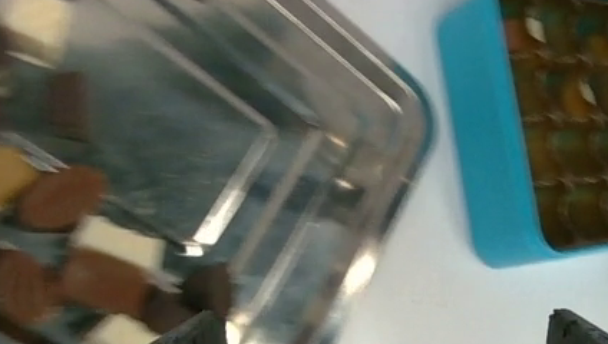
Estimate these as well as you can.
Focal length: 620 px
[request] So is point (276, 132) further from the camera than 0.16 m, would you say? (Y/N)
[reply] Y.
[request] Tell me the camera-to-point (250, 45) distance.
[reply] 0.368 m.
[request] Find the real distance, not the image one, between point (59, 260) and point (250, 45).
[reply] 0.155 m.
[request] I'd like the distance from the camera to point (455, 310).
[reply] 0.384 m.
